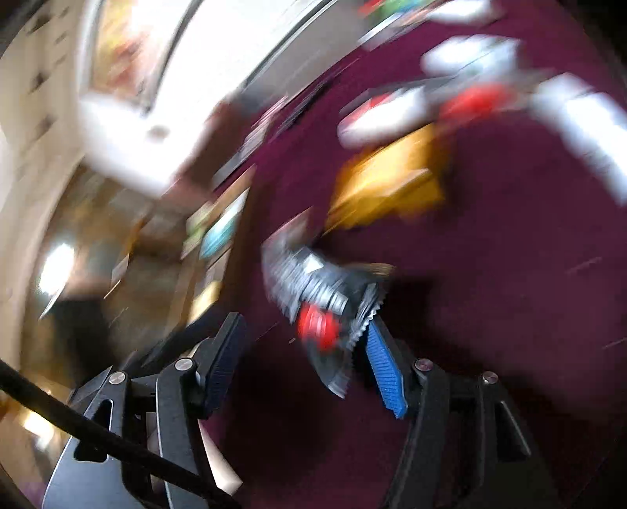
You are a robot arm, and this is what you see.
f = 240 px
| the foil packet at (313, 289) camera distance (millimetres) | 133 |
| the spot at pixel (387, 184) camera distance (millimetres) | 118 |
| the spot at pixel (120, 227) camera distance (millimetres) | 2545 |
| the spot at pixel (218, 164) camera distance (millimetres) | 1489 |
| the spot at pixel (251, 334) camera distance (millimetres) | 228 |
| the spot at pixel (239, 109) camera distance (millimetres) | 1628 |
